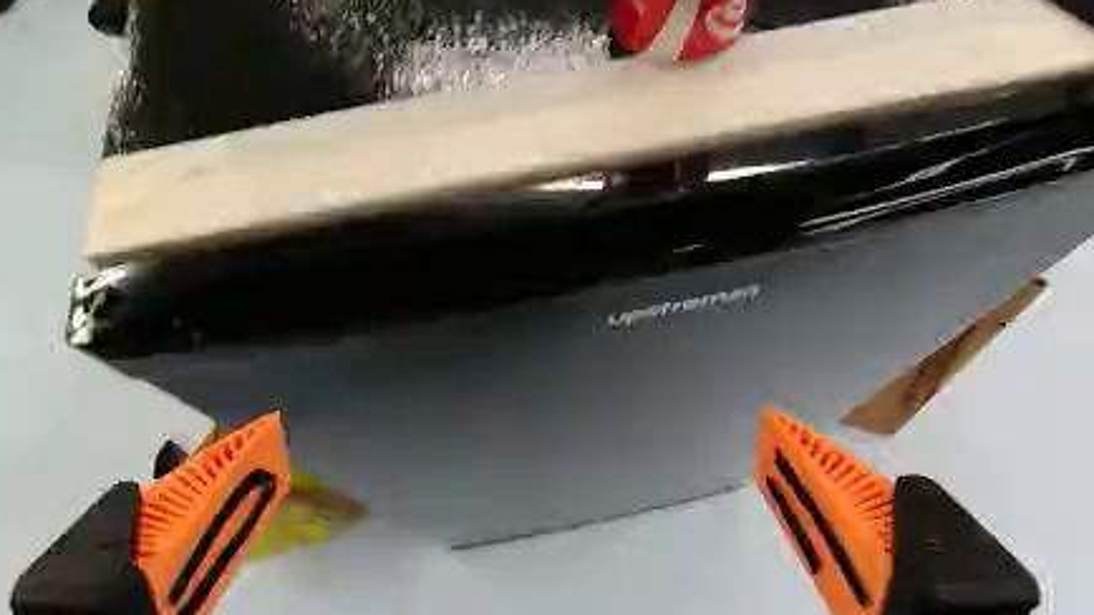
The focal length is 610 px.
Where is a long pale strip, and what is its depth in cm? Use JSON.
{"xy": [366, 160], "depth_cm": 25.2}
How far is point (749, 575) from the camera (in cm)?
87.4
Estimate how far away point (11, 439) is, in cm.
103.5
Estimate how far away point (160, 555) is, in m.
0.12
